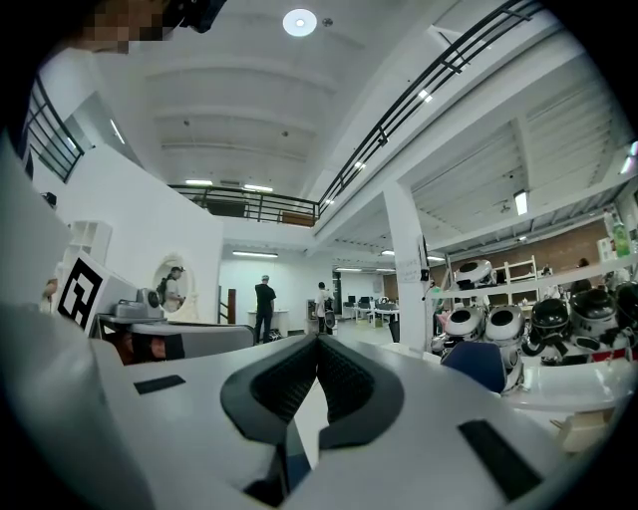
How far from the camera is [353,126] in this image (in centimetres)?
273.3

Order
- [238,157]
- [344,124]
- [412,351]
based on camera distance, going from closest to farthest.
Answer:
[412,351] < [344,124] < [238,157]

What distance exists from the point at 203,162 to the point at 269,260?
4470 mm

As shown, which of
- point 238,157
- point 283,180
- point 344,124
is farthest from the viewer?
point 283,180

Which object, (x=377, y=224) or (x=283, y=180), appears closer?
(x=377, y=224)

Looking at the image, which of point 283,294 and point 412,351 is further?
point 283,294

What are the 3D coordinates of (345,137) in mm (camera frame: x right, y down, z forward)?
(627, -2973, 3065)

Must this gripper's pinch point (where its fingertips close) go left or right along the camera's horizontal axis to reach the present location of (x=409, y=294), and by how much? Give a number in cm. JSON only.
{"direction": "right", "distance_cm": 83.4}

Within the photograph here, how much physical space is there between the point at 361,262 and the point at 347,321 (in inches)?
98.73

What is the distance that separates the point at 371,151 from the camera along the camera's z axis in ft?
6.604

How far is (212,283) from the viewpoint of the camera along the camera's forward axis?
1.422 meters

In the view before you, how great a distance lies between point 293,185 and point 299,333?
5.577 meters

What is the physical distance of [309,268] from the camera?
470.9 centimetres

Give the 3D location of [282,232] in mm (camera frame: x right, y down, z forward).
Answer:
(-849, -608, 3345)

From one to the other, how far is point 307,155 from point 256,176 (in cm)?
225.4

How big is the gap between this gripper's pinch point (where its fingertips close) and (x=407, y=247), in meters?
1.477

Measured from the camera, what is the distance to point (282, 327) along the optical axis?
3.882 m

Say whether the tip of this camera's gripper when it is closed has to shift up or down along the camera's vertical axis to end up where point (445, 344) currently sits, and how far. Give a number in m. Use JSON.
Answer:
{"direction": "down", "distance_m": 0.622}

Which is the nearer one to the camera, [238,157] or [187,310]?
[187,310]

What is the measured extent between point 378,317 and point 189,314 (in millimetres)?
6495

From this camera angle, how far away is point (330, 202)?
353.7 cm

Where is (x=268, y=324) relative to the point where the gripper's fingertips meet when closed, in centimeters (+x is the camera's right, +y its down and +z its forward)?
(-119.2, 147.6, 316.2)

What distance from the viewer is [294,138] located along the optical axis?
3769 millimetres

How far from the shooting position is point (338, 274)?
5673 millimetres

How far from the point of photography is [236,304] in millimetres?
3714

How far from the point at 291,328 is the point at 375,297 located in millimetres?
3708

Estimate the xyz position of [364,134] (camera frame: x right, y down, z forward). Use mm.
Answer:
(1076, -3005, 2941)
